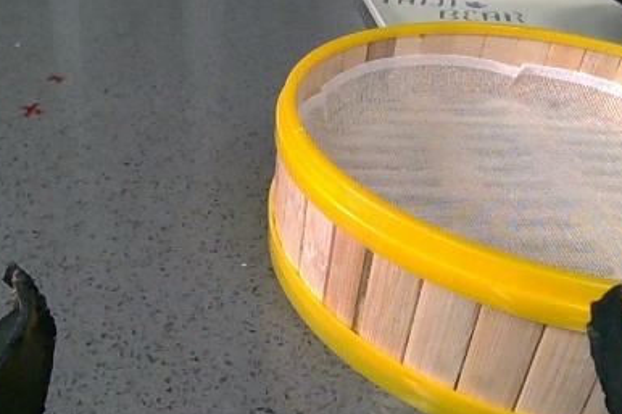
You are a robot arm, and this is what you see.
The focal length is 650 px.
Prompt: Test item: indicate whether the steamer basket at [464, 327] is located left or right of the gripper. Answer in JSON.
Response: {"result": "right"}

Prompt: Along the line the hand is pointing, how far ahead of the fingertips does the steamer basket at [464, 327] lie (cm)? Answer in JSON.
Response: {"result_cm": 6.5}

